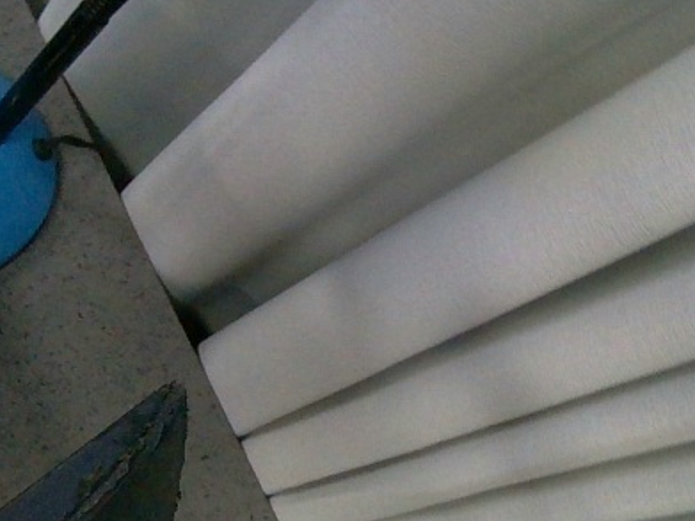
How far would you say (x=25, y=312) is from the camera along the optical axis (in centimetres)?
36.1

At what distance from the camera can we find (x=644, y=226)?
20.5 cm

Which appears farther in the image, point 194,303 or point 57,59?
point 194,303

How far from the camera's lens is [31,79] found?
31.0cm

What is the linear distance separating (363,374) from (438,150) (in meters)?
0.104

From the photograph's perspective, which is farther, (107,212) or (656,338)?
(107,212)

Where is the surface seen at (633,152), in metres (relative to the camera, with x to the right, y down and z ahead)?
(0.085, -0.032, 0.204)

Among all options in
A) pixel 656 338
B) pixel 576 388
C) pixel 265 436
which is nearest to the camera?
pixel 656 338

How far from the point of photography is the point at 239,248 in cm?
38.3

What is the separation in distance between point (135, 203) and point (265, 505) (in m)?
0.185

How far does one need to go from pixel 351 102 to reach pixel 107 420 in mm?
205

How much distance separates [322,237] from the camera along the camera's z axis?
36.1 centimetres

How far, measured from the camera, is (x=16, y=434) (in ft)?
1.103

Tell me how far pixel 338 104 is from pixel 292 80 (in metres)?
0.024

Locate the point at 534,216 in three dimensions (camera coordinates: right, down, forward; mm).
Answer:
(63, -15, 233)

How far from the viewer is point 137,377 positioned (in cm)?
38.5

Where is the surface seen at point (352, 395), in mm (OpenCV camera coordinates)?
(3, 63, 334)

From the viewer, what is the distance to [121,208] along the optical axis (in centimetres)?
41.9

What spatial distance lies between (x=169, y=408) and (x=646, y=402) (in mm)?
181

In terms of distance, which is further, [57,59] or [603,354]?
[57,59]

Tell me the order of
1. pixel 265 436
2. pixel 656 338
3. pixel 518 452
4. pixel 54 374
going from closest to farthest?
pixel 656 338
pixel 518 452
pixel 54 374
pixel 265 436

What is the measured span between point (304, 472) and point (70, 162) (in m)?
0.214

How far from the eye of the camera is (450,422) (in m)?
0.287
